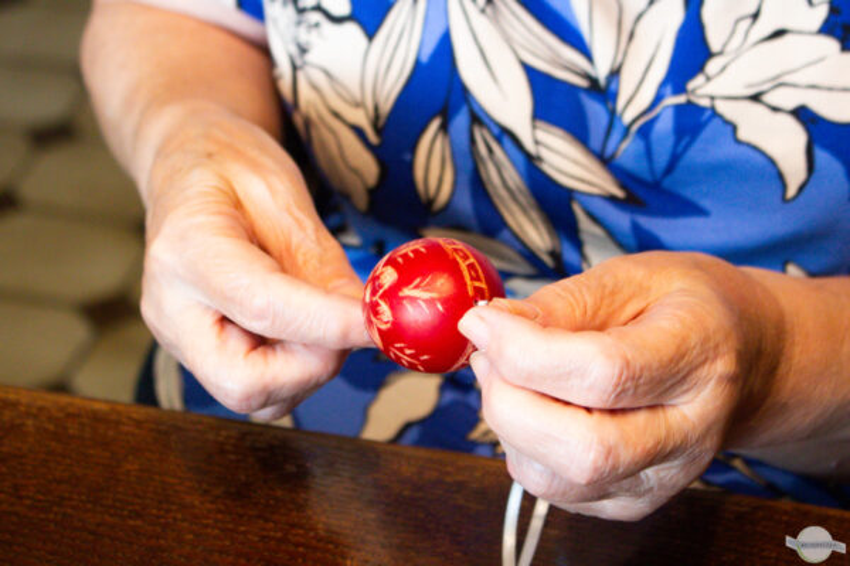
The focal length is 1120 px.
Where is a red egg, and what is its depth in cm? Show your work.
Position in the image: (427, 302)
Edges: (391, 358), (463, 244)
Size in pixels = √((463 - 391)² + (358 - 244)²) = 135 px
True size ≈ 4.5 cm
Depth = focal length · true size / size in pixels = 1120 · 4.5 / 135 = 37.3 cm
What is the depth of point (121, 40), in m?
0.516
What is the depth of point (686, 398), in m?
0.341
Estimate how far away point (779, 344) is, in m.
0.386
